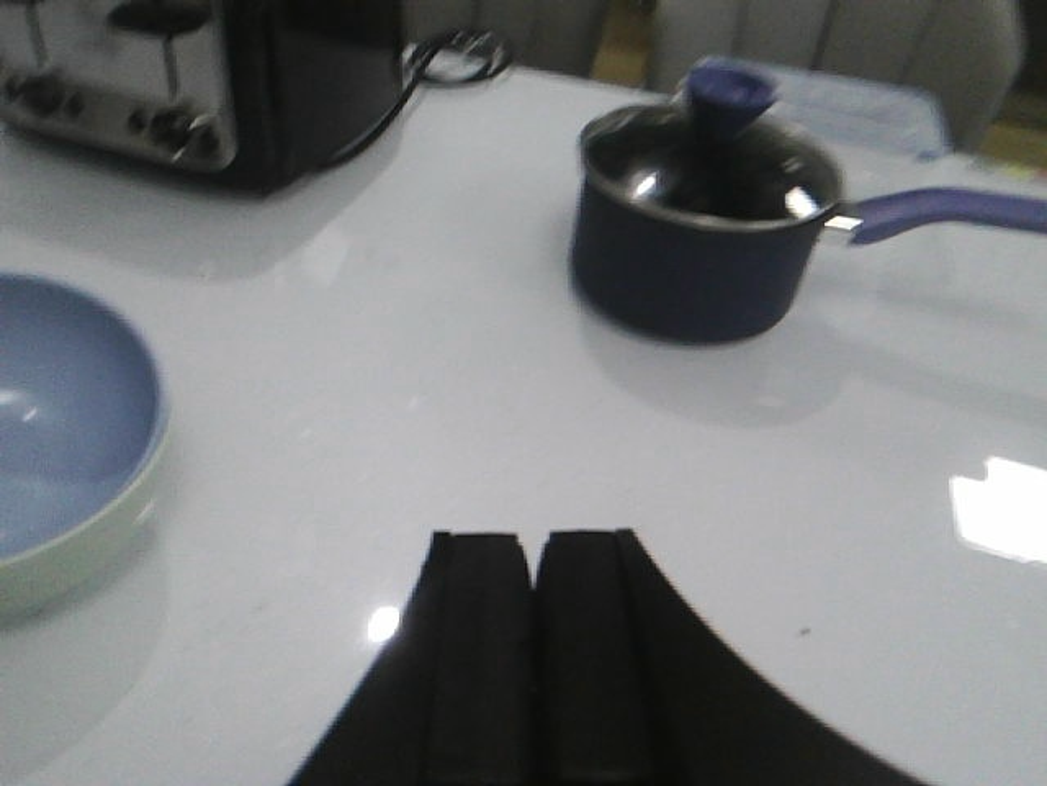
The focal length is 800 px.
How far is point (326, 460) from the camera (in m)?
0.42
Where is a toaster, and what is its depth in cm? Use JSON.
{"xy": [231, 90], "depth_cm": 56.2}
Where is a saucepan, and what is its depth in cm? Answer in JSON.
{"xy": [674, 262], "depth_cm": 49.0}
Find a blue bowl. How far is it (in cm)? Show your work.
Pixel: (82, 393)
Edges: (83, 295), (83, 580)
Apparent span = 580 − 295 = 285 px
True span ≈ 12.9 cm
Depth = focal length × true span / apparent span = 800 × 12.9 / 285 = 36.2 cm
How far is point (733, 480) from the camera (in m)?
0.44
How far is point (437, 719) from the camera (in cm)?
7.8
